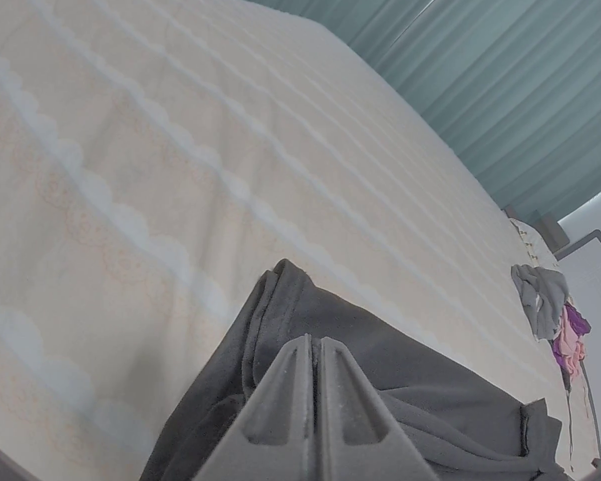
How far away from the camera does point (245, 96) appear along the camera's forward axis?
10.02 inches

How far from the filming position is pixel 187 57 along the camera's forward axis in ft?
0.76

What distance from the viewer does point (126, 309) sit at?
109mm

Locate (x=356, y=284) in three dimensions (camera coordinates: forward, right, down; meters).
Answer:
(0.211, 0.046, 0.037)

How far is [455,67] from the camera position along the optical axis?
3.708ft

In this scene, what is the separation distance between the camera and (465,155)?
1.43m

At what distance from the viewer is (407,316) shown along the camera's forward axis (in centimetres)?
22.9

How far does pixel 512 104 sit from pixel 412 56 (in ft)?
2.24

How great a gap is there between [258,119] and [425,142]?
0.68m

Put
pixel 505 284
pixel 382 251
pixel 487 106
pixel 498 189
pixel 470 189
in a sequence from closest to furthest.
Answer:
pixel 382 251 < pixel 505 284 < pixel 470 189 < pixel 487 106 < pixel 498 189

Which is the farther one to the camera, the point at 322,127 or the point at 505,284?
the point at 505,284

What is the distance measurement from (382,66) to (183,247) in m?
1.65

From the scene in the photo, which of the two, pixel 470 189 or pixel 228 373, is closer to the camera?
pixel 228 373

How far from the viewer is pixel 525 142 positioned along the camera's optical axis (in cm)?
121.6

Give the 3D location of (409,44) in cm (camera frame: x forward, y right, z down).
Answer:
(115.4, 61.8, -111.7)

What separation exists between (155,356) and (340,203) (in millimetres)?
206

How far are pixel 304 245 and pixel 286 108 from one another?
191 mm

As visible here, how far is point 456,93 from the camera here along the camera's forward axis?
121.9cm

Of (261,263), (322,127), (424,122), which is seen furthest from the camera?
(424,122)

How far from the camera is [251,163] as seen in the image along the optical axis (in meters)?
0.21

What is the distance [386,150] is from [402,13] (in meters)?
1.33

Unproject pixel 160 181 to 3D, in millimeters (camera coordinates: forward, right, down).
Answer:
(151, -89, -36)

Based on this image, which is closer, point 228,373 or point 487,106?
point 228,373
